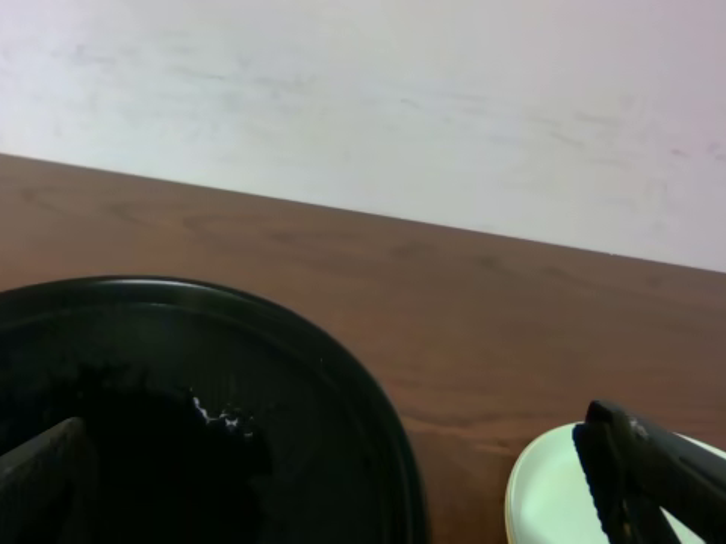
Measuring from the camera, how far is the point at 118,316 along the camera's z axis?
36.4 centimetres

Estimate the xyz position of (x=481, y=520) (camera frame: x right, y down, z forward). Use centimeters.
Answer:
(6.4, 13.6, 27.4)

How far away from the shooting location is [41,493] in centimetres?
7.5

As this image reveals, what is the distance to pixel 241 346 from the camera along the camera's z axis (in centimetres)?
35.7

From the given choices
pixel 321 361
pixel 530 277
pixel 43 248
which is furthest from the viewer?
pixel 530 277

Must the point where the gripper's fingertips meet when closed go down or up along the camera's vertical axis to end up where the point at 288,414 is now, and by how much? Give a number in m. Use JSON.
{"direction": "down", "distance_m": 0.056}

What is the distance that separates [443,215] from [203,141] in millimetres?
311

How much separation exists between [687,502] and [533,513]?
0.754 ft

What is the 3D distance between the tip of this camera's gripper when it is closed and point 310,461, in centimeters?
20.2

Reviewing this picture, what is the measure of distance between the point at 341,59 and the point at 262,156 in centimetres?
14.7

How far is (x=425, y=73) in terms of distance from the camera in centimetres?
53.9

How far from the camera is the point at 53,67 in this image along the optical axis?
56.5cm

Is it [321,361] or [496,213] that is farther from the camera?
[496,213]

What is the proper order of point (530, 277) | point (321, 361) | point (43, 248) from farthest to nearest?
point (530, 277), point (43, 248), point (321, 361)

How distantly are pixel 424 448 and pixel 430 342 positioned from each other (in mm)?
110

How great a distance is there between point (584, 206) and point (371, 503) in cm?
46.5

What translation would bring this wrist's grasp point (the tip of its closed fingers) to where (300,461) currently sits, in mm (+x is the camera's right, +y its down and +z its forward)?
(-28, 74, 185)

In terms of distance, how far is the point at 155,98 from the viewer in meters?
0.574

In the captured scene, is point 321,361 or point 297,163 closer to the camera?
point 321,361

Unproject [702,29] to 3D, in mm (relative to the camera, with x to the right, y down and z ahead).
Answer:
(334, -240, 507)

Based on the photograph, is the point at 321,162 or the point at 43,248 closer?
the point at 43,248

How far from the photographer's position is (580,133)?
0.558 m

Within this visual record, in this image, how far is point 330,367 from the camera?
0.345m

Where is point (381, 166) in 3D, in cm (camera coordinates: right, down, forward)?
(2.2, -12.6, 59.0)

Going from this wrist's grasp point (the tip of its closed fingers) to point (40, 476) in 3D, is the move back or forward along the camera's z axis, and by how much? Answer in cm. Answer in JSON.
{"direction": "back", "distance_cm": 2.0}

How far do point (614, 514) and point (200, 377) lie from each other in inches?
11.08

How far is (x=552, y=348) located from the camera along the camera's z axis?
1.401 feet
